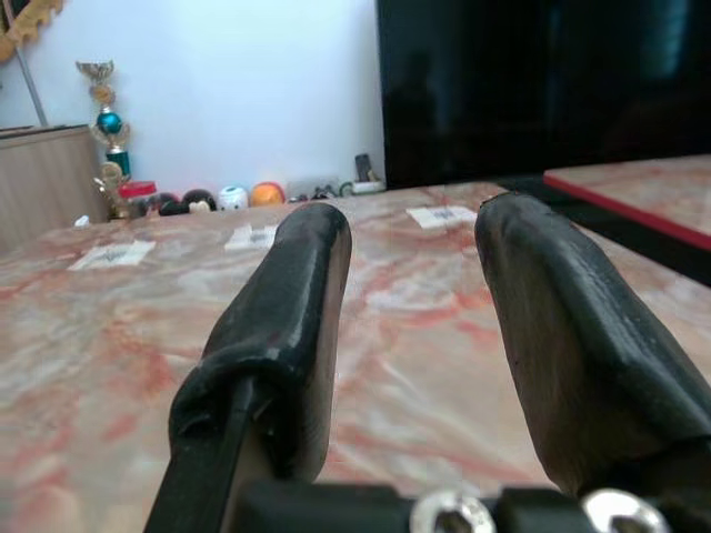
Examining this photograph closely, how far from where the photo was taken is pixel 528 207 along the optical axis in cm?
8.7

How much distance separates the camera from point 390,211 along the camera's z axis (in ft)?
2.543

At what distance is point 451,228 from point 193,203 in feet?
2.612

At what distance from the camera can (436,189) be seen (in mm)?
903

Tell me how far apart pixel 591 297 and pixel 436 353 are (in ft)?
1.020

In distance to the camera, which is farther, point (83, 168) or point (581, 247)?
point (83, 168)

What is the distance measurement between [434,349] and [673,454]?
314mm

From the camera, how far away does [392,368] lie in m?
0.347

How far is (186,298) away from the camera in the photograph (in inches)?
19.37

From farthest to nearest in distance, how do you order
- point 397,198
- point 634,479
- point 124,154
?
point 124,154 > point 397,198 > point 634,479

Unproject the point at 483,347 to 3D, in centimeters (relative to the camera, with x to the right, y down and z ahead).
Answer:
(10.5, 7.0, 36.8)

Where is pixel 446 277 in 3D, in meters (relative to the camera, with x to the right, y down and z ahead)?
(0.100, 0.017, 0.496)

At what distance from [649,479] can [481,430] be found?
0.762 feet

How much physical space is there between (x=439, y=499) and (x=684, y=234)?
70.0 centimetres

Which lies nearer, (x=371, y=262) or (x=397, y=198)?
(x=371, y=262)

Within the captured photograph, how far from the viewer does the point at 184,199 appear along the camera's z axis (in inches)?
48.18

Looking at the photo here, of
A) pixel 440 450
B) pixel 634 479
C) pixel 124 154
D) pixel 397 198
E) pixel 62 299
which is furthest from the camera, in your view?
pixel 124 154

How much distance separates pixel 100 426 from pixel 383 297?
0.268 m

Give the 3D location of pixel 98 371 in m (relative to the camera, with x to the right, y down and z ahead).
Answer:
(-0.213, 0.091, 0.370)

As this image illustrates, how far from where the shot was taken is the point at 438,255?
0.561 meters

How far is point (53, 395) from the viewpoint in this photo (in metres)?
0.342

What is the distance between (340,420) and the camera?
0.293m

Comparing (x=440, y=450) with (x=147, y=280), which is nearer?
(x=440, y=450)
